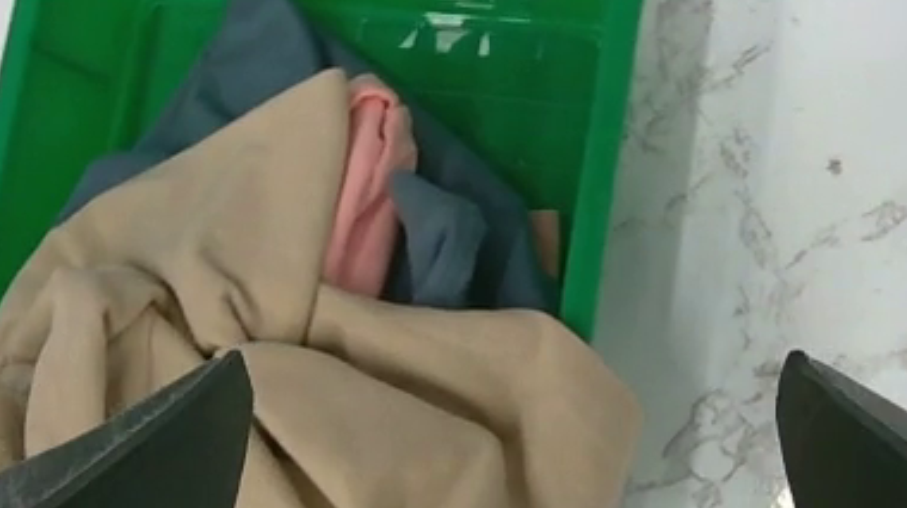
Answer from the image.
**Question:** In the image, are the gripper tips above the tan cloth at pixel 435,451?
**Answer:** Yes.

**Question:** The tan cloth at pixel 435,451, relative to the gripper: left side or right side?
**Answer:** left

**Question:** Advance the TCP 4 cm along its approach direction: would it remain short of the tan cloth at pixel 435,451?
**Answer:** Yes.

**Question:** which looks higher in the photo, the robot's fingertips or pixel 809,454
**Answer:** The robot's fingertips.

